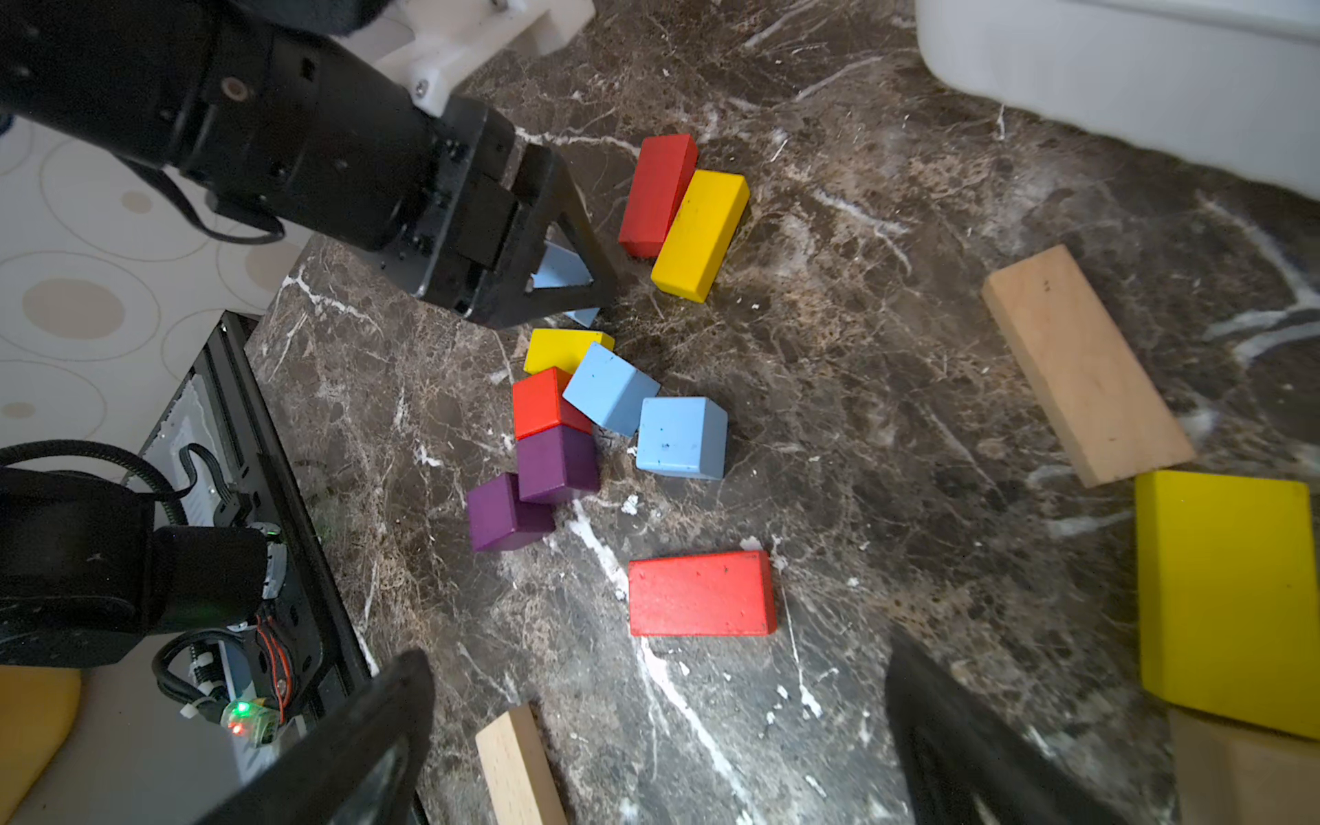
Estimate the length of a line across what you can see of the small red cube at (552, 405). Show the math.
Real span ≈ 2.9 cm
Edges: (549, 369), (554, 428)
Span in pixels = √((554 - 549)² + (428 - 369)²) = 59 px
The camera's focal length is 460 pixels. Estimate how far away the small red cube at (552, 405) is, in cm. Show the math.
Distance = focal length · real span / span in pixels = 460 · 2.9 / 59 = 22.6 cm
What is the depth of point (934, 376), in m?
0.18
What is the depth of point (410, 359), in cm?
33.7
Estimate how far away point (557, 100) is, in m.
0.33
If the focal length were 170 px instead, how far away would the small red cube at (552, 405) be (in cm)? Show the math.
Distance = focal length · real span / span in pixels = 170 · 2.9 / 59 = 8.4 cm
